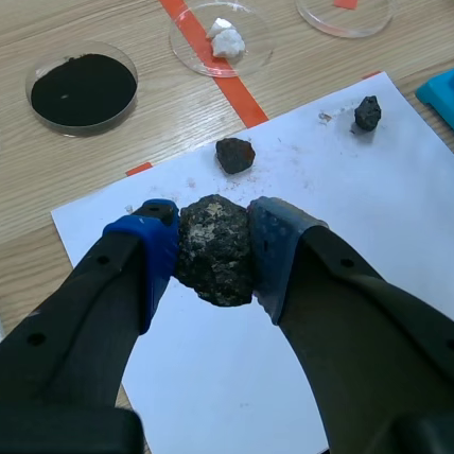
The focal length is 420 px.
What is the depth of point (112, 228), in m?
0.120
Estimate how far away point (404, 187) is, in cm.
30.2
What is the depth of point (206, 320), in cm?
25.7
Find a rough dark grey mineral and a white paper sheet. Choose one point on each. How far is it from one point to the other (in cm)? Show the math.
Rough dark grey mineral: pixel (214, 266), depth: about 14.0 cm
White paper sheet: pixel (216, 386), depth: about 24.2 cm
Gap across the image: about 8.2 cm
Depth gap = 24.2 - 14.0 = 10.2 cm
Distance = sqrt(gap across the image^2 + depth gap^2) = sqrt(8.2^2 + 10.2^2) = 13.1 cm
